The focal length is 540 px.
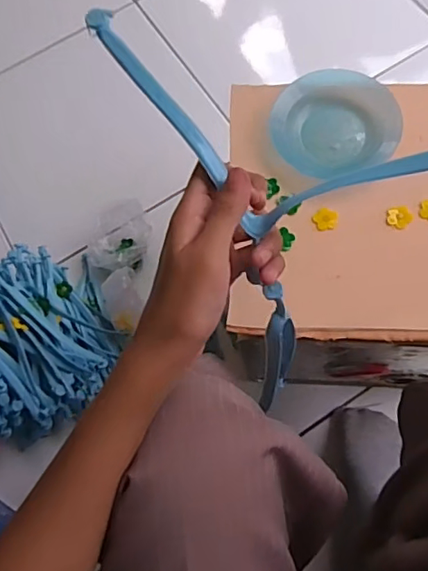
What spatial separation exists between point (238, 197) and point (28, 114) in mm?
757

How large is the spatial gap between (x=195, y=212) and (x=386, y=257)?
0.932 ft

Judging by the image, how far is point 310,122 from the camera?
21.29 inches

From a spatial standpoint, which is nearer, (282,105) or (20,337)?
(282,105)

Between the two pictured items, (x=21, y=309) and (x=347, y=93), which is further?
(x=21, y=309)

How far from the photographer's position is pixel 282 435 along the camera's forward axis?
32.0 centimetres

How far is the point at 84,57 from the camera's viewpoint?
965 millimetres

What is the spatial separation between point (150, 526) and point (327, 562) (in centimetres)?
40.1

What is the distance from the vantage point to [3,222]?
0.849m

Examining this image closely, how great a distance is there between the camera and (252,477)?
0.986 ft

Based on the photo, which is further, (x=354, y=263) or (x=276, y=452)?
(x=354, y=263)

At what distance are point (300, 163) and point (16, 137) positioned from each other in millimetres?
571

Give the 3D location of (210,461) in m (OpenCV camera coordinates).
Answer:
(-0.002, 0.096, 0.298)

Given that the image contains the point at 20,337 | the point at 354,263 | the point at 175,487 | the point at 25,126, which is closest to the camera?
the point at 175,487

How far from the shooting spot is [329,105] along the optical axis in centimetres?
53.6

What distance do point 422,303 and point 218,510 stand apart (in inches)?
11.95

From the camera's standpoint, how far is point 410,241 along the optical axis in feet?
1.669

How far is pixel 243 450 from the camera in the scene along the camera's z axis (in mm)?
301

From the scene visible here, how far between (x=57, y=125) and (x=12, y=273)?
336 mm

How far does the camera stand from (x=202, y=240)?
0.279m

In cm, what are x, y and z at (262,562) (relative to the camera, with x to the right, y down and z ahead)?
(2.7, 15.4, 30.7)

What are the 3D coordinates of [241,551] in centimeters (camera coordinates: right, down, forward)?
(1.5, 14.3, 29.7)

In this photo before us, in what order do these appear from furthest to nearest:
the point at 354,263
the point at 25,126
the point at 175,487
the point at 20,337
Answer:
the point at 25,126 > the point at 20,337 > the point at 354,263 > the point at 175,487
